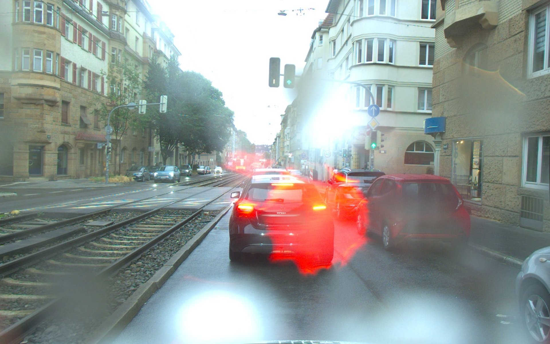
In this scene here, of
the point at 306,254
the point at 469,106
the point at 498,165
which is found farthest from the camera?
the point at 469,106

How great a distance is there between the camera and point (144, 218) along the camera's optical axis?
558 inches

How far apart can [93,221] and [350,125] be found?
24.5 m

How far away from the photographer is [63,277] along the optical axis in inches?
273

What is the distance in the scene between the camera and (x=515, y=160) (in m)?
12.9

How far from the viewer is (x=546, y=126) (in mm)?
11498

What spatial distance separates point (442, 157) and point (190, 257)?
13121 mm

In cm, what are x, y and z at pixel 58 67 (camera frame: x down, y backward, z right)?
(-728, -3481, -1660)

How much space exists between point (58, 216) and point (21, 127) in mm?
23452

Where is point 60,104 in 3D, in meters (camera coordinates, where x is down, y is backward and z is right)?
(-4.83, -36.04, -17.04)

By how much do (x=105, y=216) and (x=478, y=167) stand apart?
1287cm

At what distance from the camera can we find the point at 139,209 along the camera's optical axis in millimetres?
16026

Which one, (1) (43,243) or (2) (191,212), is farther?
(2) (191,212)

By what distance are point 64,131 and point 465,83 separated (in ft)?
103

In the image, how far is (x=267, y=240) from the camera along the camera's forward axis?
7.38 m

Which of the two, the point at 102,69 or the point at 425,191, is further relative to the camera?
the point at 102,69

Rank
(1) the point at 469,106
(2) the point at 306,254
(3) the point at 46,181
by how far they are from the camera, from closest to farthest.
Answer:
(2) the point at 306,254
(1) the point at 469,106
(3) the point at 46,181

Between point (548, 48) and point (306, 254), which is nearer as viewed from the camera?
point (306, 254)

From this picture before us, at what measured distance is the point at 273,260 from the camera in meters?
7.38

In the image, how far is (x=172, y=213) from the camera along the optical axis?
16.3 metres

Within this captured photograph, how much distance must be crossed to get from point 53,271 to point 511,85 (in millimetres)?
12325

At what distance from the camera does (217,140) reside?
254 ft

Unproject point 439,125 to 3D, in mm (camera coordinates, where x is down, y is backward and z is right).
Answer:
(-1634, -17993, 6241)
